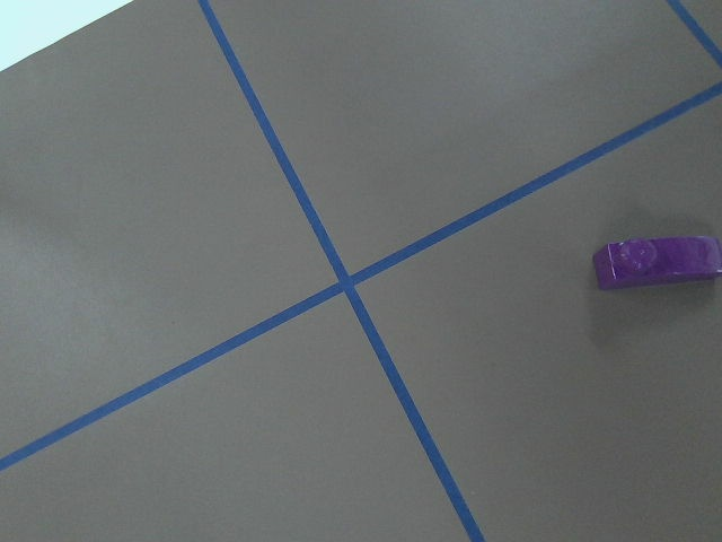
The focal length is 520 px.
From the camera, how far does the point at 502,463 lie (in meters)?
0.425

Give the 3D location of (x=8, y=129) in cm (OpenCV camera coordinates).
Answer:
(-37.6, -15.4, 55.6)

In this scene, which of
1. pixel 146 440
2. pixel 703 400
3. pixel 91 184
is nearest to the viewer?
pixel 703 400

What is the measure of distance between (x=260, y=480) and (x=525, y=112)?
40.7 cm

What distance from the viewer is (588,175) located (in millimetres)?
471

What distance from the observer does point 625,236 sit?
45.5 centimetres

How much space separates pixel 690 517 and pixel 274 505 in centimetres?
32.8

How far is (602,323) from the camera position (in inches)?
17.33

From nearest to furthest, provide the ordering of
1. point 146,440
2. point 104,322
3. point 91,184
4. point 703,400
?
1. point 703,400
2. point 146,440
3. point 104,322
4. point 91,184

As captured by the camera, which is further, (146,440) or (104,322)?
(104,322)

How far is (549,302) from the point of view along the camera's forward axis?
1.474 feet

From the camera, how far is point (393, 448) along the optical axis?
43.7 centimetres

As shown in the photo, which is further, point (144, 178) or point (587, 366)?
point (144, 178)

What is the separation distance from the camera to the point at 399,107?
50.8cm

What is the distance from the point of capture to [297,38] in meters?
0.539

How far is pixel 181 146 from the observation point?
526mm

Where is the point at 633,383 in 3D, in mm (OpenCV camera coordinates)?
(221, 89, 427)

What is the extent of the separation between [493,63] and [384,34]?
0.114 metres

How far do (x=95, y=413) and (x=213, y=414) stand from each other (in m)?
0.112

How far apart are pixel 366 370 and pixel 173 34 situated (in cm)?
41.0

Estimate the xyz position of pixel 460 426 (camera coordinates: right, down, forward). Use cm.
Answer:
(8.2, 12.6, 43.5)

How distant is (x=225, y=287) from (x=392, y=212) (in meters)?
0.169

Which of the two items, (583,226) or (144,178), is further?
(144,178)
